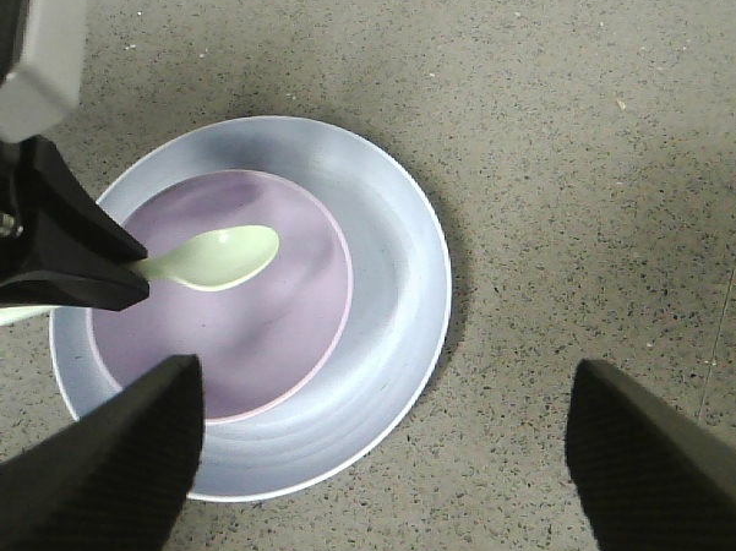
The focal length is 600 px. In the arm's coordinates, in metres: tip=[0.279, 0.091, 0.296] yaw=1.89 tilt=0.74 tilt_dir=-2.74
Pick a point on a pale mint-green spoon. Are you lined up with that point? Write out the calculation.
Pale mint-green spoon: pixel (216, 260)
Where the gripper would land if lowered vertically: (409, 454)
Offset right in the picture: about -0.095 m
Offset up in the picture: about 0.088 m
Picture right, in the arm's axes = (cos(yaw), sin(yaw)) = (cos(1.89), sin(1.89)) = (-0.314, 0.949)
Picture up, in the arm's axes = (-sin(yaw), cos(yaw)) = (-0.949, -0.314)
Move = offset right * picture right + offset up * picture up = -0.095 * (-0.314, 0.949) + 0.088 * (-0.949, -0.314) = (-0.054, -0.118) m
Goal = tip + move = (0.279, 0.091) + (-0.054, -0.118) = (0.225, -0.027) m
Distance to move = sqrt((-0.054)^2 + (-0.118)^2) = 0.130 m
Lined up (within 0.02 m)? 0.130 >= 0.02, so no
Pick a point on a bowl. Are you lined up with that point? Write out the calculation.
Bowl: pixel (262, 336)
Where the gripper would land if lowered vertically: (409, 454)
Offset right in the picture: about -0.083 m
Offset up in the picture: about 0.062 m
Picture right, in the arm's axes = (cos(yaw), sin(yaw)) = (cos(1.89), sin(1.89)) = (-0.314, 0.949)
Picture up, in the arm's axes = (-sin(yaw), cos(yaw)) = (-0.949, -0.314)
Move = offset right * picture right + offset up * picture up = -0.083 * (-0.314, 0.949) + 0.062 * (-0.949, -0.314) = (-0.033, -0.098) m
Goal = tip + move = (0.279, 0.091) + (-0.033, -0.098) = (0.246, -0.007) m
Distance to move = sqrt((-0.033)^2 + (-0.098)^2) = 0.103 m
Lined up (within 0.02 m)? 0.103 >= 0.02, so no
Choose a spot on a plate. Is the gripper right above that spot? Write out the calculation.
Plate: pixel (273, 453)
Where the gripper would land if lowered vertically: (409, 454)
Offset right in the picture: about -0.070 m
Offset up in the picture: about 0.000 m
Picture right, in the arm's axes = (cos(yaw), sin(yaw)) = (cos(1.89), sin(1.89)) = (-0.314, 0.949)
Picture up, in the arm's axes = (-sin(yaw), cos(yaw)) = (-0.949, -0.314)
Move = offset right * picture right + offset up * picture up = -0.070 * (-0.314, 0.949) + 0.000 * (-0.949, -0.314) = (0.022, -0.066) m
Goal = tip + move = (0.279, 0.091) + (0.022, -0.066) = (0.301, 0.025) m
Distance to move = sqrt(0.022^2 + (-0.066)^2) = 0.070 m
Lined up (within 0.02 m)? 0.070 >= 0.02, so no
